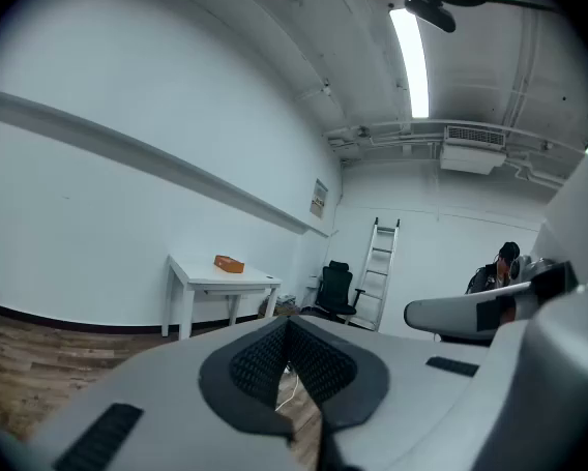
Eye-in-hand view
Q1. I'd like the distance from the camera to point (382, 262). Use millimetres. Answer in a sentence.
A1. Point (382, 262) has a depth from the camera of 2375 mm.

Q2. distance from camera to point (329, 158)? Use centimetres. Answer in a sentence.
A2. Seen from the camera, point (329, 158) lies at a depth of 271 cm.

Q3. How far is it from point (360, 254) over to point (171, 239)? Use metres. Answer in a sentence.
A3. As the crow flies, point (360, 254) to point (171, 239) is 2.68 m.

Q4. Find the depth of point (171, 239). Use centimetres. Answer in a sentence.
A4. From the viewpoint of this photo, point (171, 239) is 111 cm away.

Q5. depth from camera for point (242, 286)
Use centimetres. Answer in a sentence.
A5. Looking through the camera, point (242, 286) is about 103 cm away.

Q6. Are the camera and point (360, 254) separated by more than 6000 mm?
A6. No

